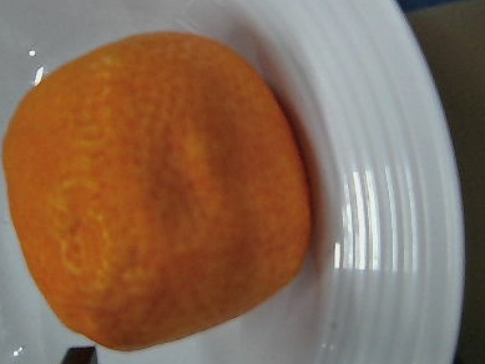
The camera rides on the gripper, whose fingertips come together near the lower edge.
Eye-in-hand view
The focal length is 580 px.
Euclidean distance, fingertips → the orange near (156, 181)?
I'd put it at 7.4 centimetres.
